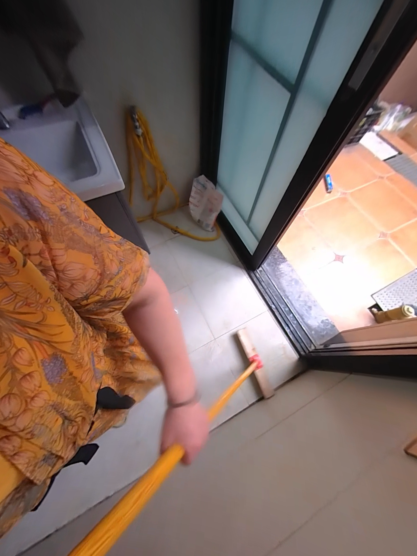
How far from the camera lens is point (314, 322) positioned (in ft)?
4.097

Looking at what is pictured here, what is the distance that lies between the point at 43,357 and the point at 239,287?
1.230 m

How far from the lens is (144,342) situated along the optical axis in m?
0.326

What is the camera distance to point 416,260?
1.516 metres

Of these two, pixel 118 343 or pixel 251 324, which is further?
pixel 251 324

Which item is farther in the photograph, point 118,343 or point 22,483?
point 118,343

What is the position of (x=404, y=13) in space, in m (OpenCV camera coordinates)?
(0.351, -0.474, 0.349)

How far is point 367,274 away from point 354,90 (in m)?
1.403

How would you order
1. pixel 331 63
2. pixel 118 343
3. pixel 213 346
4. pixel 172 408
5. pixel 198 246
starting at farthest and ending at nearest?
pixel 198 246, pixel 213 346, pixel 331 63, pixel 118 343, pixel 172 408

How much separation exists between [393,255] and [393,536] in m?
1.774

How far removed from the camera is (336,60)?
50.9cm

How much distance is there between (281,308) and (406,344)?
2.214 ft

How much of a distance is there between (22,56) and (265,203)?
1040 mm

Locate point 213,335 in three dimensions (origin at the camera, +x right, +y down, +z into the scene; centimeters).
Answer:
(2.9, 37.1, 125.1)

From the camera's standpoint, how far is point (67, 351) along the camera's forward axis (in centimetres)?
17.6

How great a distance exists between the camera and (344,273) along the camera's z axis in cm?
146.9

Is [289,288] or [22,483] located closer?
[22,483]

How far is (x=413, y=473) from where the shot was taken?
360 millimetres

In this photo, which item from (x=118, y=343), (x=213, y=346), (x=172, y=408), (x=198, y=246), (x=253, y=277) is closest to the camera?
(x=172, y=408)

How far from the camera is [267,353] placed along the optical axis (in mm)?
1214

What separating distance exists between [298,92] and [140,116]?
2.240ft

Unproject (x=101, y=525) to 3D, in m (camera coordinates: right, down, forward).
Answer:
(-0.111, 0.258, 0.203)

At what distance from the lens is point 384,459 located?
1.365 feet
